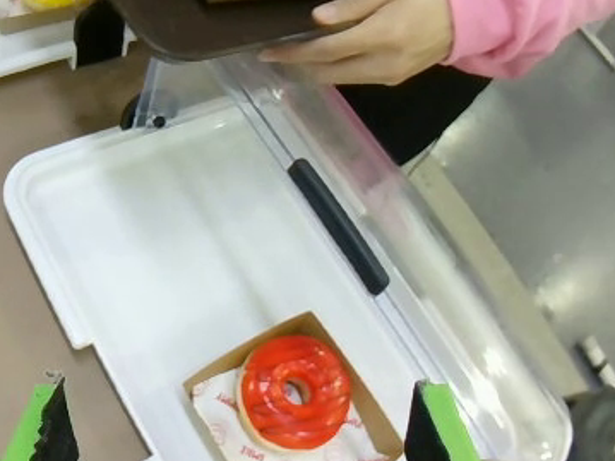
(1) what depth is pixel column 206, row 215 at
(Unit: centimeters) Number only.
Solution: 55.6
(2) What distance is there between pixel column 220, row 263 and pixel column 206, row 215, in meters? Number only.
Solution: 0.049
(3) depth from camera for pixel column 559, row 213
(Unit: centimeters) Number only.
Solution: 219.2
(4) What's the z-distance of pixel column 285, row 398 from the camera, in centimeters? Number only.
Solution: 46.5
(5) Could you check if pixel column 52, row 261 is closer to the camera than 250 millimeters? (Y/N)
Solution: N
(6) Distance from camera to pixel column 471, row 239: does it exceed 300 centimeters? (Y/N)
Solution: N
